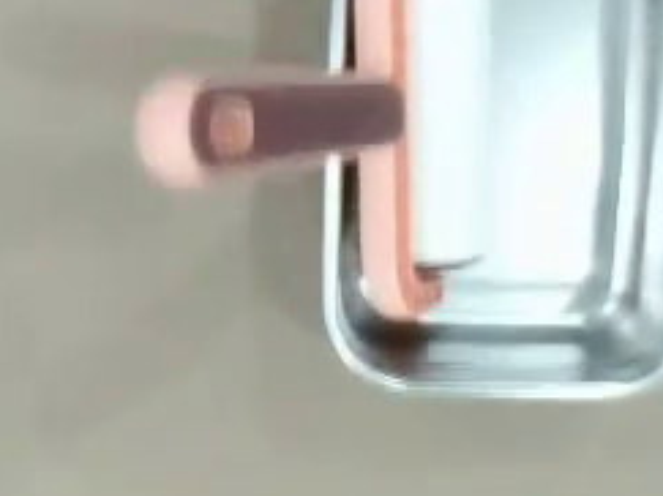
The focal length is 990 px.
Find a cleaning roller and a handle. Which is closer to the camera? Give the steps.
Cleaning roller: at (405, 115), depth ≈ 30.6 cm
Handle: at (205, 129), depth ≈ 21.3 cm
Depths: 21.3 < 30.6
Answer: handle
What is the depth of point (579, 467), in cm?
39.1
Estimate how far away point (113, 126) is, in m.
0.362
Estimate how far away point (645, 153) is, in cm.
35.9
